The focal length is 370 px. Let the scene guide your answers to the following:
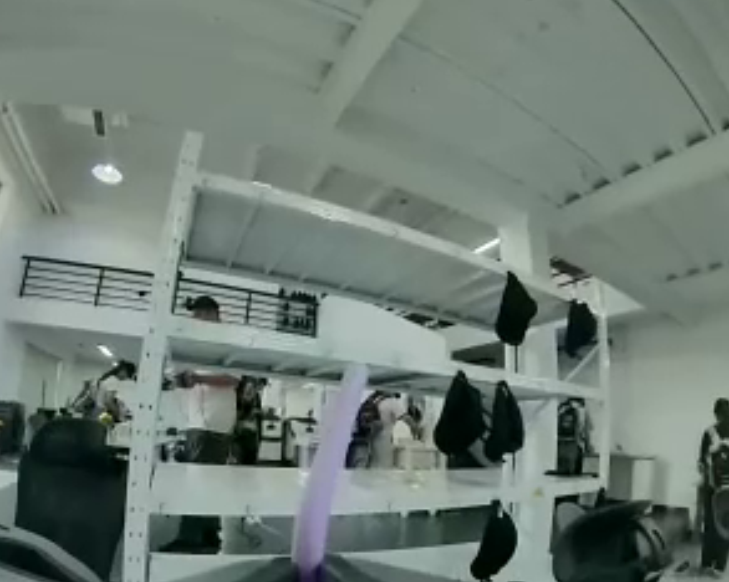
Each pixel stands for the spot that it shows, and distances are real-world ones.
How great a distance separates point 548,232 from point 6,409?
7045 millimetres

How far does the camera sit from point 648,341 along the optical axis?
167.55 inches

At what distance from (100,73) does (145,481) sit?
1.85 metres

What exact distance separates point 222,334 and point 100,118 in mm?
5079

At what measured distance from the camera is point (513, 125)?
2.10m

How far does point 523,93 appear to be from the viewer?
1.88 m

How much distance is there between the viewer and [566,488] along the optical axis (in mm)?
1355

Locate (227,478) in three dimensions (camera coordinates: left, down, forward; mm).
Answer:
(421, 575, 1003)

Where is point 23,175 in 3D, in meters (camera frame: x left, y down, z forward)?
(5.799, -2.383, 5.047)

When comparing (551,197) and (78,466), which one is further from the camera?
(551,197)

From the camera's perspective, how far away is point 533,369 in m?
2.13

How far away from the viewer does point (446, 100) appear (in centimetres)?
196.0

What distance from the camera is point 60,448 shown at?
943mm

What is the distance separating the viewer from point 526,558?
149.9 cm

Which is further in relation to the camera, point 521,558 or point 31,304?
point 31,304

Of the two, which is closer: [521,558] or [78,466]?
[78,466]

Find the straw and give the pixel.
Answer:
(324, 471)

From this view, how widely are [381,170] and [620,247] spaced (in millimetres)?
2445
